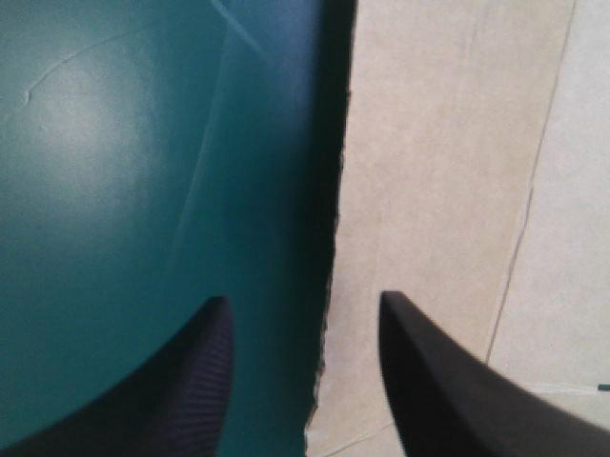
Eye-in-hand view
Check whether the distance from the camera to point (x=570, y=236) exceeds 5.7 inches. Yes
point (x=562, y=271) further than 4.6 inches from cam Yes
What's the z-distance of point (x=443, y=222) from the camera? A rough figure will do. 8 inches
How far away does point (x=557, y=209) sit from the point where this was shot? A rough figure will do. 8 inches
